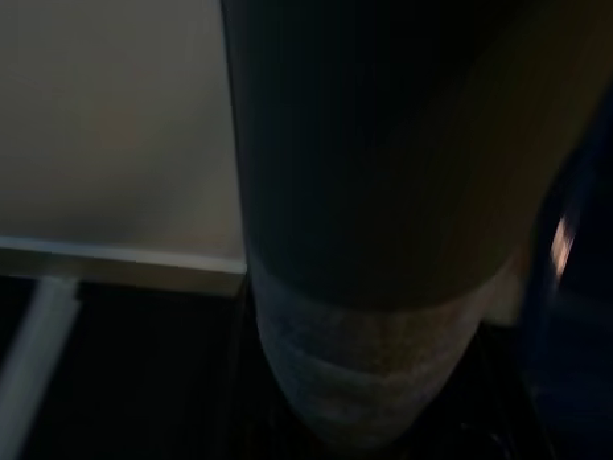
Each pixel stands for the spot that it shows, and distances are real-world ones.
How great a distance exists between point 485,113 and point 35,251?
2.928 feet

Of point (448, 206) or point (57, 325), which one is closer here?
point (448, 206)

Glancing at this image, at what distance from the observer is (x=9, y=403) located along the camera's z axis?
30.59 inches

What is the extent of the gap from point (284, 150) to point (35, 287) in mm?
951

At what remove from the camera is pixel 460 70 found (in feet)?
0.142

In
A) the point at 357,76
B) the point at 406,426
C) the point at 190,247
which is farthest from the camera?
the point at 190,247

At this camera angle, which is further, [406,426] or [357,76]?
[406,426]

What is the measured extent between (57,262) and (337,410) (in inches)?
34.33

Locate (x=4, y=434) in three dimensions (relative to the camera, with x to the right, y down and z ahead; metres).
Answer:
(-0.417, 0.282, 0.754)

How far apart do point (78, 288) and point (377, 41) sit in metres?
0.934

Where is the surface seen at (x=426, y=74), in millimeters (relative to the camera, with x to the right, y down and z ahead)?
(10, -13, 44)

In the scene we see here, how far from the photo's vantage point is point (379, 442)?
68 millimetres

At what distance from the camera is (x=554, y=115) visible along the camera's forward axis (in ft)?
0.156

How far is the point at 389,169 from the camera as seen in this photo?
0.163 ft

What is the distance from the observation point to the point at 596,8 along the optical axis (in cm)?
4.3

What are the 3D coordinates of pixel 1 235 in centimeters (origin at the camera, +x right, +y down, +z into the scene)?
(-45.6, 0.9, 80.8)

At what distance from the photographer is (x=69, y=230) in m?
0.785

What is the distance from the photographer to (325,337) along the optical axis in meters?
0.057

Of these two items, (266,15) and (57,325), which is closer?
(266,15)

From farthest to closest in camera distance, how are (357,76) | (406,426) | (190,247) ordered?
(190,247) > (406,426) > (357,76)

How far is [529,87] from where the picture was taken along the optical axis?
0.147 feet

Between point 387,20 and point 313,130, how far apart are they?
1.2 centimetres
